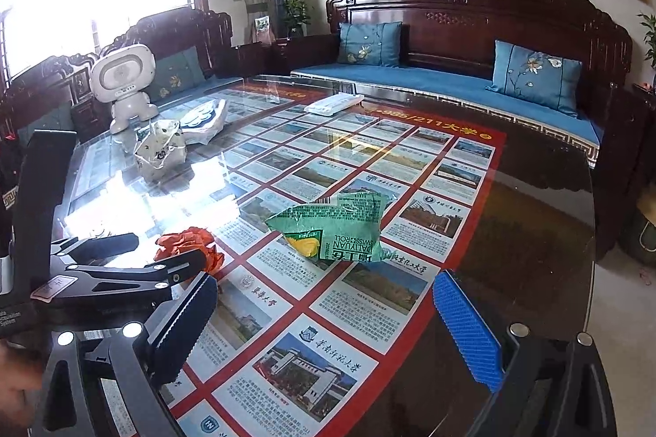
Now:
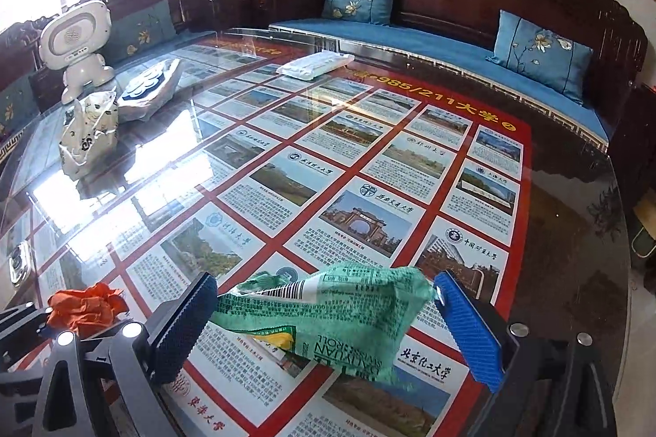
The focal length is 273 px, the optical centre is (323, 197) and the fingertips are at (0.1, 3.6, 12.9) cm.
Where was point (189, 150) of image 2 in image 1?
[245, 161]
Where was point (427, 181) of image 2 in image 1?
[412, 172]
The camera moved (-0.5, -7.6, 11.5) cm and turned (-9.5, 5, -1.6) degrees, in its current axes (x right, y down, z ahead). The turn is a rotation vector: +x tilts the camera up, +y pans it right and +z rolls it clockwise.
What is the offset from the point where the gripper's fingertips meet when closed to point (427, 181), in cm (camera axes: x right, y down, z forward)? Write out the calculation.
In image 1: (412, 172)
Lens distortion: small
With the camera's turn undone = (412, 172) rotated by (9.5, -5, 1.6) degrees = (390, 129)
Shift in y = 129 − 181 = -52 px
Pixels from centre = 129 − 197 = -68 px
Depth = (focal length × move down − pixels from centre × move ahead) / shift = (273 × (-7.6) − (-68) × 11.5) / (-52) = (-2074.8 − (-782)) / (-52) = -1292.8 / (-52) = 24.9 cm
Right of the camera ≈ 10.0 cm
Down from the camera ≈ -1.5 cm
Offset = (right, down, depth) − fingertips = (10.0, -1.5, 24.9) − (0.1, 3.6, 12.9) = (9.9, -5.1, 12.0) cm
Between the fingers? no
